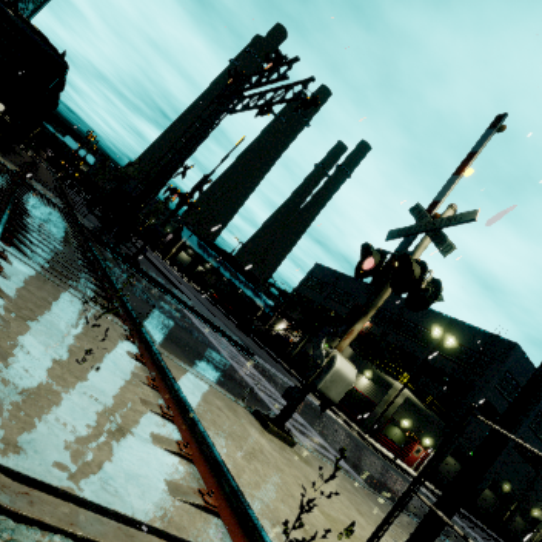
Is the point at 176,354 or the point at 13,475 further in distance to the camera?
the point at 176,354

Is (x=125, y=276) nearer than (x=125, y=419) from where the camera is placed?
No

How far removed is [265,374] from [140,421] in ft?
62.2

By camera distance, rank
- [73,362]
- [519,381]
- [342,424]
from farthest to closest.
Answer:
1. [519,381]
2. [342,424]
3. [73,362]

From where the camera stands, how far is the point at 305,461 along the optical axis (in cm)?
799

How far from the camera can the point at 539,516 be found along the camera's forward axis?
4923cm

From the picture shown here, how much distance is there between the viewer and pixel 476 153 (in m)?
9.48

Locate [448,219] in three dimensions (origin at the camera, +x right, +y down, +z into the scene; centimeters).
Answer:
(314, -89, 846)

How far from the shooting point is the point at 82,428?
339 cm

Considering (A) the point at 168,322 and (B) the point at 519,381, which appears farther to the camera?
(B) the point at 519,381

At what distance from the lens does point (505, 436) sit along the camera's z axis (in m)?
4.41

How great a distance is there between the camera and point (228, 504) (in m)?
3.51

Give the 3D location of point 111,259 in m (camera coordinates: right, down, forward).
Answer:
(-5.92, -0.27, 20.29)

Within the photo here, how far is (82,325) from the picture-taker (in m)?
6.04

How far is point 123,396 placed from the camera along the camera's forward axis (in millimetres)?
4633

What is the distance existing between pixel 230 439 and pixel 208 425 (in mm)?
327

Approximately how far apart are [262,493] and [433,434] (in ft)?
131

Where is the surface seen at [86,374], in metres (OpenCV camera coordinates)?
(-1.57, 0.93, 4.50)

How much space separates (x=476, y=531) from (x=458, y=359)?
18436 millimetres

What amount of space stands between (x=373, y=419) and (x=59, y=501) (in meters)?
37.4

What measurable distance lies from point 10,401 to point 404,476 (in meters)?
29.7

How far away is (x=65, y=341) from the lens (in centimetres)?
501

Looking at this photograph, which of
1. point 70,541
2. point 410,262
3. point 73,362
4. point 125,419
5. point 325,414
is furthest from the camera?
point 325,414
